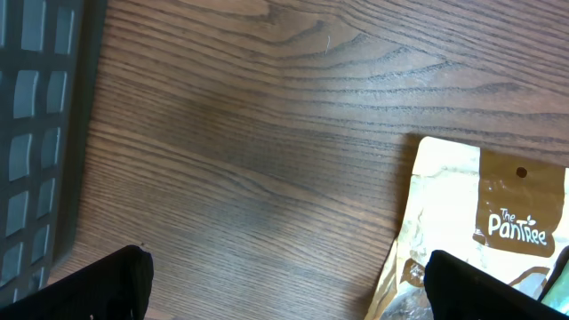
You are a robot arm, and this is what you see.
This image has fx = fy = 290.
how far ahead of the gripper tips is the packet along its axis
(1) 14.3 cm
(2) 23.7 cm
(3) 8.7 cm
3
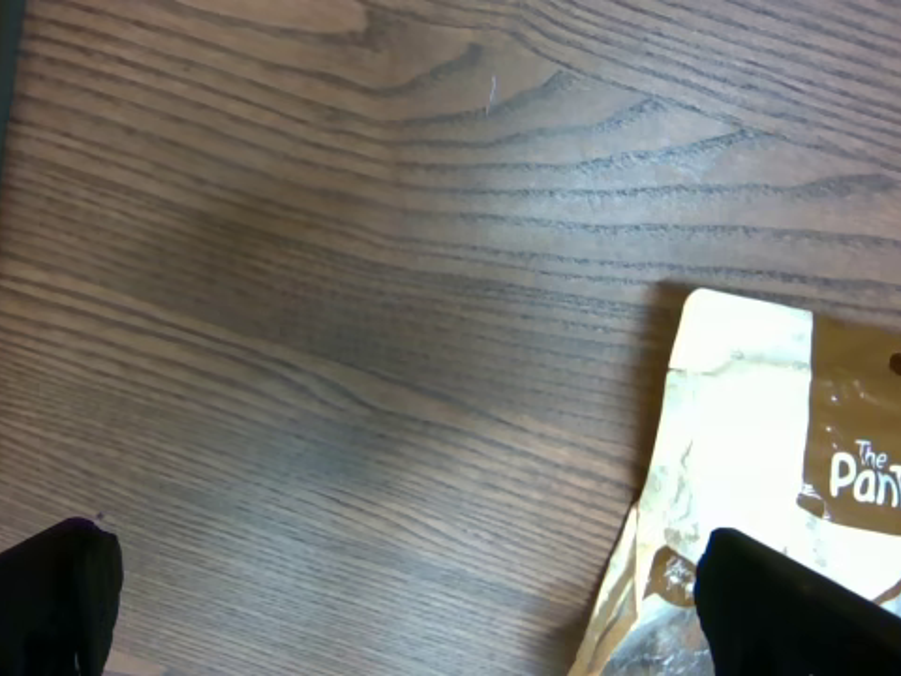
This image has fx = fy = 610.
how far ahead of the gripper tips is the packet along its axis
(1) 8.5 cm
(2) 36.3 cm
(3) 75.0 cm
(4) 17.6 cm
1
